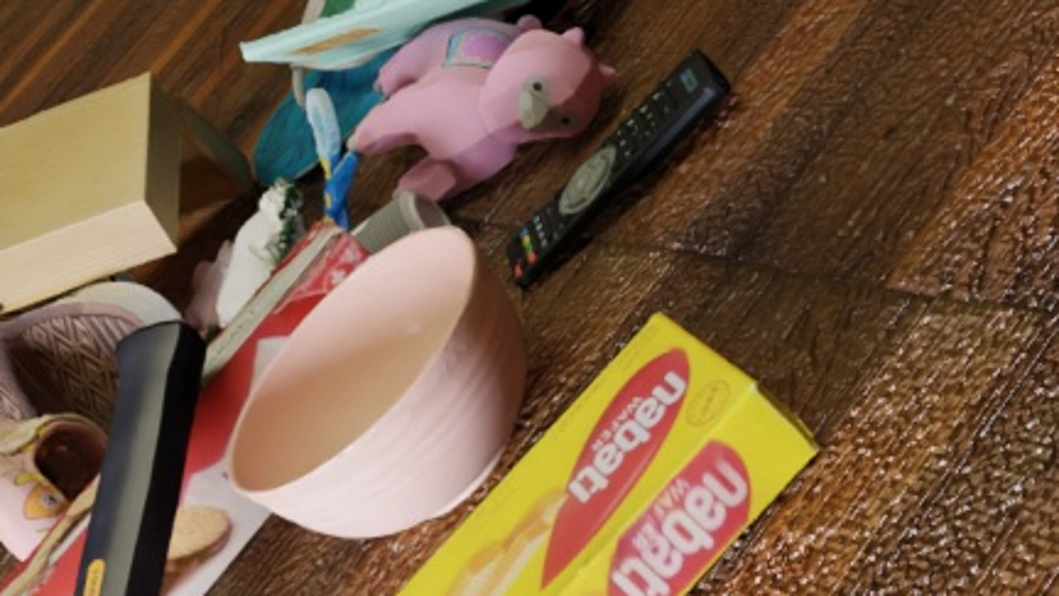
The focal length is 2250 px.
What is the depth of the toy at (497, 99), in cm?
122.3
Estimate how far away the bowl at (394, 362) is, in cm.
99.7
